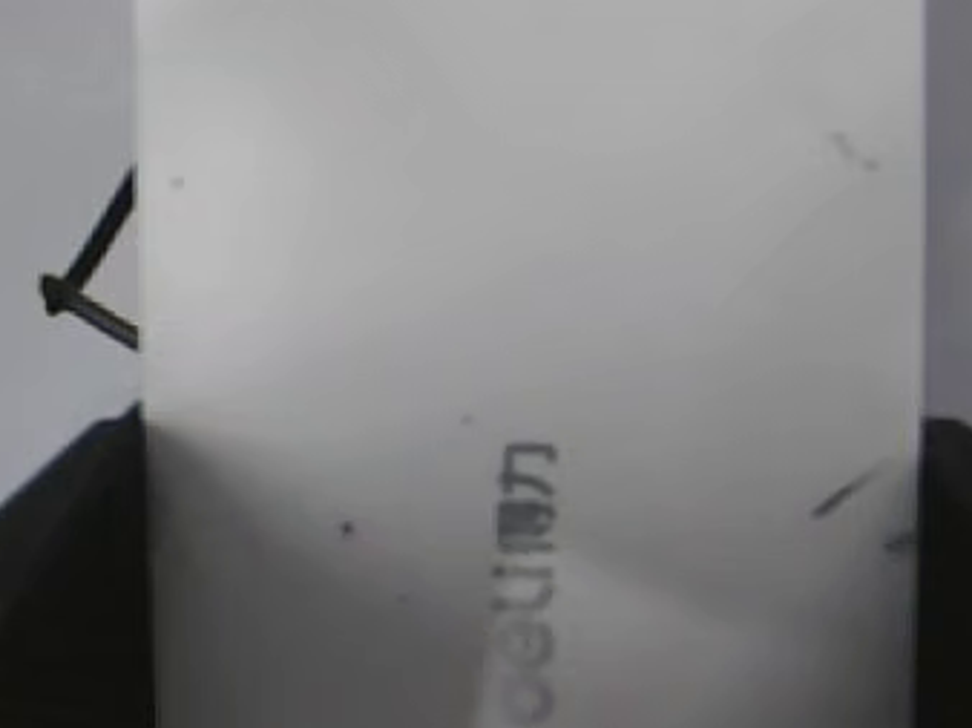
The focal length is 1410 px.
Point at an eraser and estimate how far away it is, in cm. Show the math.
Pixel: (533, 211)
Edges: (145, 342), (921, 342)
Apparent size = 921 − 145 = 776 px
Real size ≈ 5.9 cm
Distance from the camera = focal length × real size / apparent size = 1410 × 5.9 / 776 = 10.7 cm
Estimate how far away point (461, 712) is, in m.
0.110
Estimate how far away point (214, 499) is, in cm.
11.0
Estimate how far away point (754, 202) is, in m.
0.106
